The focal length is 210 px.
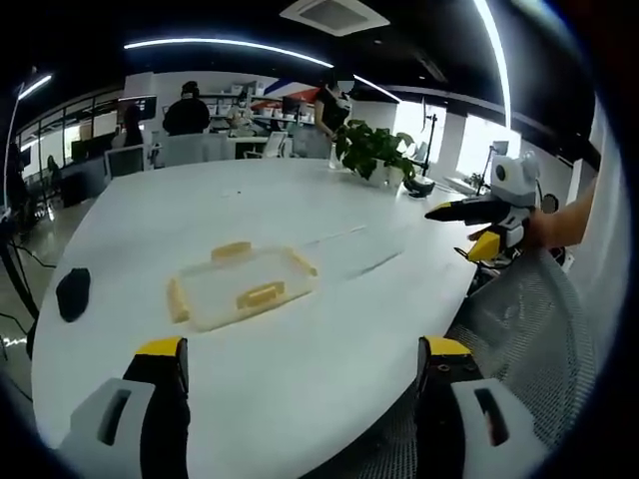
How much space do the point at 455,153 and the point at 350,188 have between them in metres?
5.254

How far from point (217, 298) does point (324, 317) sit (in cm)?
13.4

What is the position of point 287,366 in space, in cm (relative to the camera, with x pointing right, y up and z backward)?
(-2.6, -12.0, -17.8)

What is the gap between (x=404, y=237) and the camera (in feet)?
1.536

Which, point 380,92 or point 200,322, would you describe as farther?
point 380,92

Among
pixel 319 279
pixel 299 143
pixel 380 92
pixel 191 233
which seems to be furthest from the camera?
pixel 380 92

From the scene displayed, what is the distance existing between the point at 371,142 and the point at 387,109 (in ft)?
18.975

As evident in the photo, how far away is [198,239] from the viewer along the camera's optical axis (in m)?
0.340

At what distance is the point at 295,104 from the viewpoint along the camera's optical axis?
11.931 ft

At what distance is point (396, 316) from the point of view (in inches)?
9.87

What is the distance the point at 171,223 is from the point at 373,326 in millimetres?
431

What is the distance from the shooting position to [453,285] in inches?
12.59

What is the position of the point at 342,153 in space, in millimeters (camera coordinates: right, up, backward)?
(127, 389, -861)

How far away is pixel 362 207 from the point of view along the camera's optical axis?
607 millimetres

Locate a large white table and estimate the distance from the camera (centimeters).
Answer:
[301,210], 51.9 centimeters

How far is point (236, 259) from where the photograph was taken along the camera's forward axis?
308 millimetres

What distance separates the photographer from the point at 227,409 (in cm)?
12.6

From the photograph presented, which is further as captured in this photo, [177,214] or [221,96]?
[221,96]

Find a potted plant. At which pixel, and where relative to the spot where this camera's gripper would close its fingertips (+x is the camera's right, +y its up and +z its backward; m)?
[371, 150], offset (0.241, 0.429, -0.665)
